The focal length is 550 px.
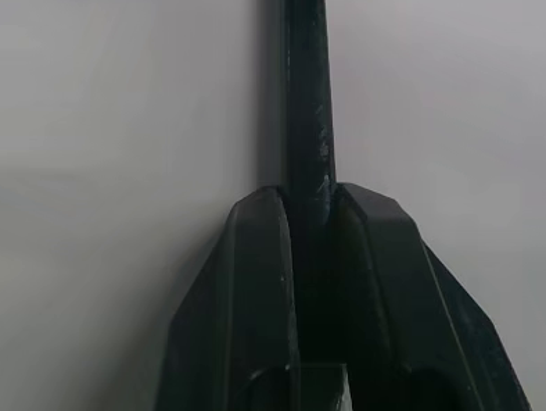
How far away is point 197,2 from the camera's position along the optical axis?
0.114 metres

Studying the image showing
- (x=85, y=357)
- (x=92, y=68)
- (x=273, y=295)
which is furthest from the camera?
(x=92, y=68)

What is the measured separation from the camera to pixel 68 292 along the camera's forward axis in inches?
3.53

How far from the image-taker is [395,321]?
0.207ft

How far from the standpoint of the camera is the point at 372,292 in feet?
0.219

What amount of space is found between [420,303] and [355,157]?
0.135 ft

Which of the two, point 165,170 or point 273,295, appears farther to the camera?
point 165,170

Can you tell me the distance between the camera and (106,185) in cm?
9.7

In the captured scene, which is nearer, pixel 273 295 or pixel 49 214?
pixel 273 295

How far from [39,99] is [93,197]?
0.081ft

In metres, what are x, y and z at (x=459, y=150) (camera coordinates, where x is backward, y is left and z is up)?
(-0.103, -0.035, 0.010)

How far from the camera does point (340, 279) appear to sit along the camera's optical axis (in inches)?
3.25

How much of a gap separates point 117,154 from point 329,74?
0.042m

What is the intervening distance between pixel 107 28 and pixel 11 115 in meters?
0.027

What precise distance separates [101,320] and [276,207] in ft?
0.110

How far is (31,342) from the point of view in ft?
0.284

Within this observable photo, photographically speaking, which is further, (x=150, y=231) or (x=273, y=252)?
(x=150, y=231)

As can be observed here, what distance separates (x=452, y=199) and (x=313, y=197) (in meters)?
0.026

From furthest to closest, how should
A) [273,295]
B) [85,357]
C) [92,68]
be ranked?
[92,68] → [85,357] → [273,295]

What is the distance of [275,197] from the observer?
88 mm

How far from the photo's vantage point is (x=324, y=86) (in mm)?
101

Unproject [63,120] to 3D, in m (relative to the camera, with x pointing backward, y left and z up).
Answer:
(-0.102, 0.040, 0.016)

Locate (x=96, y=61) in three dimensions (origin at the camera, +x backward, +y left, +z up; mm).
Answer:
(-107, 36, 29)
